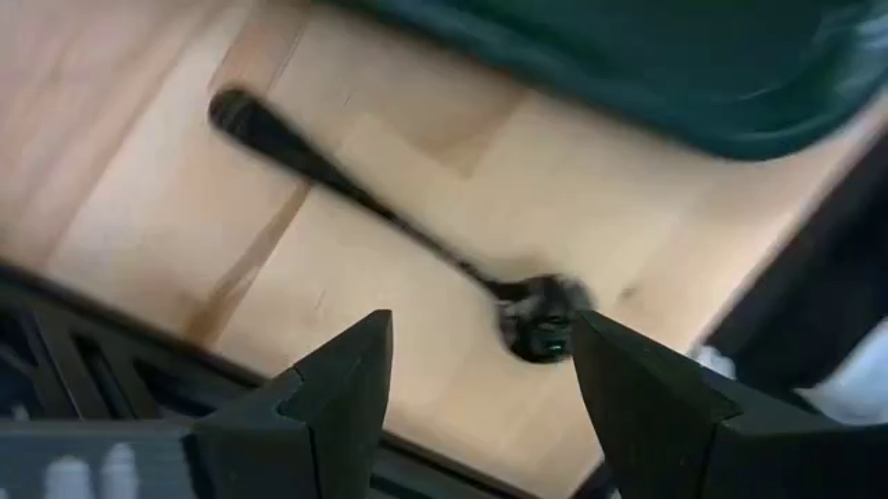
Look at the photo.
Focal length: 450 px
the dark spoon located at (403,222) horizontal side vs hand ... left
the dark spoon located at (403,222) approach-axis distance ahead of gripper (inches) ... 3
